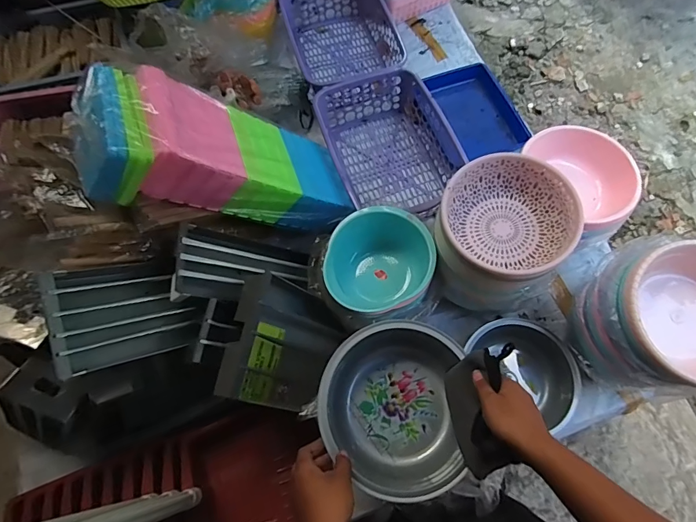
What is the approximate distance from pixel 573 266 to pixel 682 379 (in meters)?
0.41

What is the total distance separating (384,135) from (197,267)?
2.237 feet

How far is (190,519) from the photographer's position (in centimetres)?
77.7

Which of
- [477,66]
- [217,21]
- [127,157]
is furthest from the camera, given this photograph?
[477,66]

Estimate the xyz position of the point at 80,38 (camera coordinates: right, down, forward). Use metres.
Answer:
(-0.803, -0.673, 1.228)

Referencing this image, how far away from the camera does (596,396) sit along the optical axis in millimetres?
863

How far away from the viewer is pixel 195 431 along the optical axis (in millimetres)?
843

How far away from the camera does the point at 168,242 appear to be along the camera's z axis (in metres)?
0.83

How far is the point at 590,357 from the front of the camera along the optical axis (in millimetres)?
811

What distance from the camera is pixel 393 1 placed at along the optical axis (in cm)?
125.7

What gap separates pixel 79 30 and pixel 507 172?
131.6cm

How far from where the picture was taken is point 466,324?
0.91m

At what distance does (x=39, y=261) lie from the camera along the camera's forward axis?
0.72 m

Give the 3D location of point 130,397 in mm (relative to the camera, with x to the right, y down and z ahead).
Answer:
(-423, 266, 821)

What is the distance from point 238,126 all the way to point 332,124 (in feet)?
1.26

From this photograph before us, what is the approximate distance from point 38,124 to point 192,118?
27.41 inches

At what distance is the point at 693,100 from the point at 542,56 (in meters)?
0.67

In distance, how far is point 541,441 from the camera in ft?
1.44

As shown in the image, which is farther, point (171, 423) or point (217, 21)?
point (217, 21)

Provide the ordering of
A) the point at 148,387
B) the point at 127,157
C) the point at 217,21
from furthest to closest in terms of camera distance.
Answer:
the point at 217,21
the point at 148,387
the point at 127,157

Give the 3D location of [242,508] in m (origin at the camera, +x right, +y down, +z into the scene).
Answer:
(-0.210, 0.502, 0.845)

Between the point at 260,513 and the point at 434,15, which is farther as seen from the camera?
the point at 434,15

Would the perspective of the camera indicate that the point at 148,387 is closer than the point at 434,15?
Yes
